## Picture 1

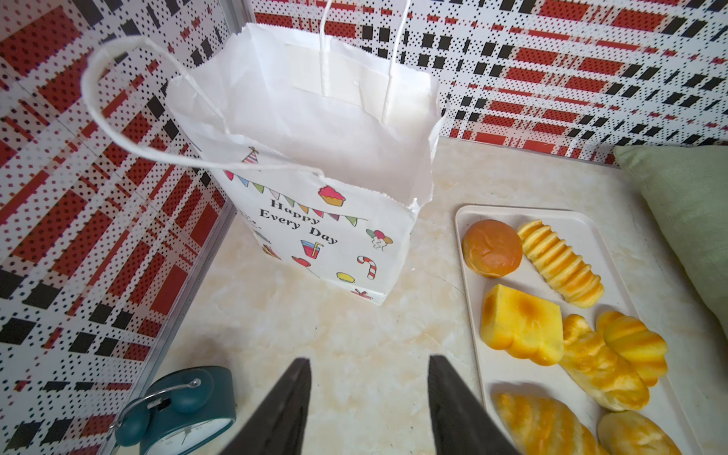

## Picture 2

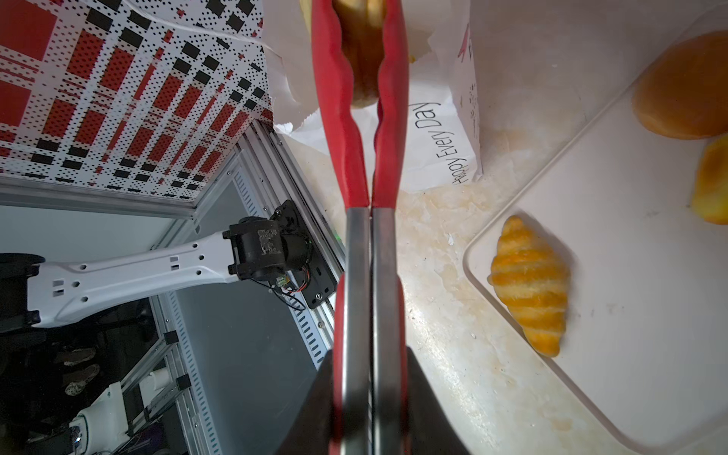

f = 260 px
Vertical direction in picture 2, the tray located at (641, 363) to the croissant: up.
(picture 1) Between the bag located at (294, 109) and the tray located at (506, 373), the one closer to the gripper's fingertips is the bag.
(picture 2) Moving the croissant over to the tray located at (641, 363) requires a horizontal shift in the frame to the right.
